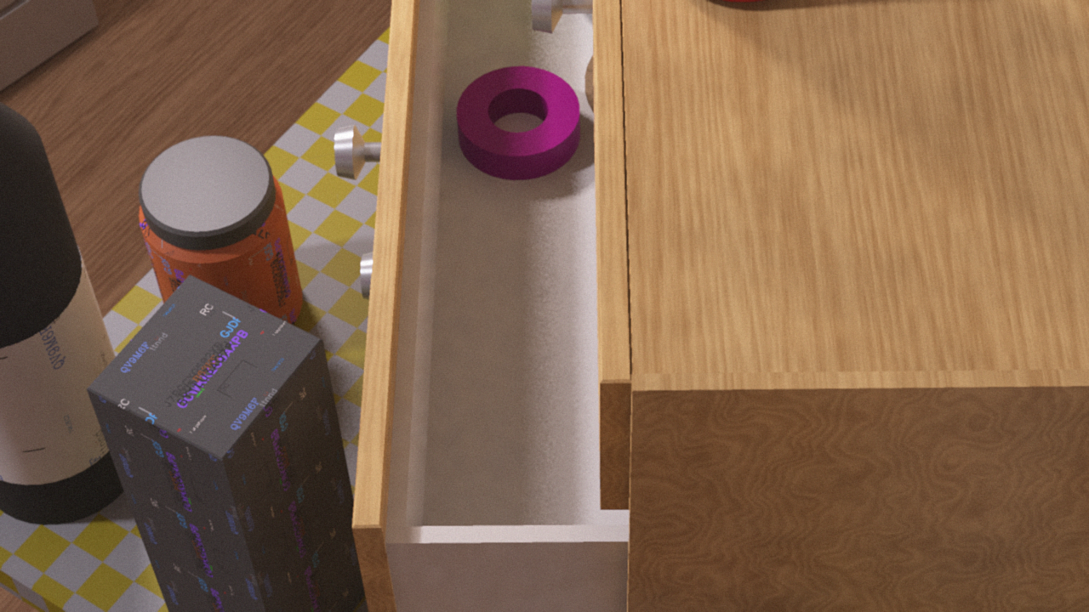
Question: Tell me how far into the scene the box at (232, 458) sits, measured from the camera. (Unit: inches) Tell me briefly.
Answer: The depth is 31 inches.

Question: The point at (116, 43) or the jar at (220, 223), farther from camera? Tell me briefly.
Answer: It would be the point at (116, 43).

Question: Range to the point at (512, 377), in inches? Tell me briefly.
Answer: Approximately 37 inches.

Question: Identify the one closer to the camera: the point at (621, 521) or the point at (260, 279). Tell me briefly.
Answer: I'd say the point at (621, 521).

